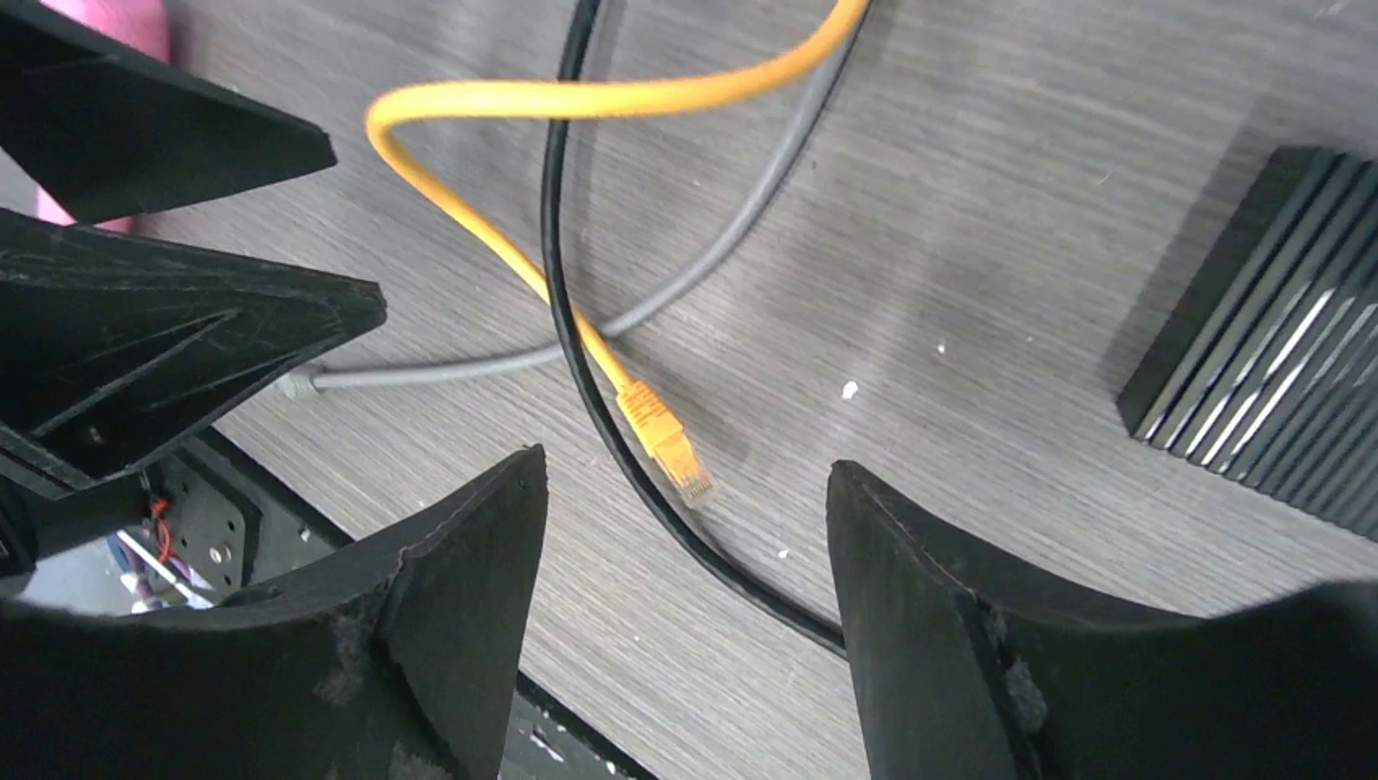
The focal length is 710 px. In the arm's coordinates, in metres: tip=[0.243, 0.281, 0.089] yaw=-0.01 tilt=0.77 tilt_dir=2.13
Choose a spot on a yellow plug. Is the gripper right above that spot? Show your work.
Yellow plug: at (657, 429)
Spot straight below the gripper: (802, 391)
Offset right in the image ≈ -0.040 m
Offset up in the image ≈ -0.013 m
Image right, in the arm's axes = (cos(yaw), sin(yaw)) = (cos(-0.01), sin(-0.01)) = (1.000, -0.010)
Image up, in the arm's axes = (-sin(yaw), cos(yaw)) = (0.010, 1.000)
Move = offset right × image right + offset up × image up = -0.040 × (1.000, -0.010) + (-0.013) × (0.010, 1.000) = (-0.040, -0.013) m
New position = tip + move = (0.243, 0.281) + (-0.040, -0.013) = (0.203, 0.268) m
Distance to move = √((-0.040)² + (-0.013)²) = 0.042 m
Lined up (within 0.02 m)? 0.042 ≥ 0.02, so no
